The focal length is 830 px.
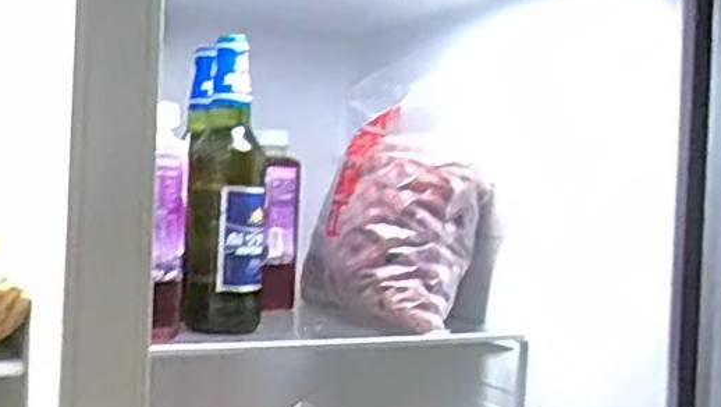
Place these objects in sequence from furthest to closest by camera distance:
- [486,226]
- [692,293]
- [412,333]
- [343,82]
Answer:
[343,82] > [486,226] > [412,333] > [692,293]

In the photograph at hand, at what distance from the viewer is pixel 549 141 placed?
2.290 ft

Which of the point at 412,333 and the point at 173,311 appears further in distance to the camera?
the point at 412,333

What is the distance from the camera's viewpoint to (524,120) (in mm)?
742

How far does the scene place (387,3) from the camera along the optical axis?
89.3 centimetres

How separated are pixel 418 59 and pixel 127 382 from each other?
555mm

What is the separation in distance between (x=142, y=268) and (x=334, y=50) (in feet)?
1.774

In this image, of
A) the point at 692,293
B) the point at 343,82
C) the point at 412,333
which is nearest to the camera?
the point at 692,293

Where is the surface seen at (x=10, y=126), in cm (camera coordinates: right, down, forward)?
(-33.5, -7.4, 78.6)

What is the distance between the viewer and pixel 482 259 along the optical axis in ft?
2.777

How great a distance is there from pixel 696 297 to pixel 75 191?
47.2 centimetres

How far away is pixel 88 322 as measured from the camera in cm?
45.2

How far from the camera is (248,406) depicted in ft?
3.305

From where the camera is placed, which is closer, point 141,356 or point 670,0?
point 141,356

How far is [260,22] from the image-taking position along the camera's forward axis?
952 mm

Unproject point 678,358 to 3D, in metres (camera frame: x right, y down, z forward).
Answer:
(0.256, 0.125, 0.673)

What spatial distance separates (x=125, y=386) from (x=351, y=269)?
388 millimetres

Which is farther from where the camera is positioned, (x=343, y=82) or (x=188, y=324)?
(x=343, y=82)

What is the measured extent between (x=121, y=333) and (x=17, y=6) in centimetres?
44.8

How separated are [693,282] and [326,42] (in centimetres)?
48.5

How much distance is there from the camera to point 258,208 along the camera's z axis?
72.8cm

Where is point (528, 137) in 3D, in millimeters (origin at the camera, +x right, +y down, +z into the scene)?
(146, -58, 724)

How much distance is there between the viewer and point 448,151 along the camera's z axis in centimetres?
85.4
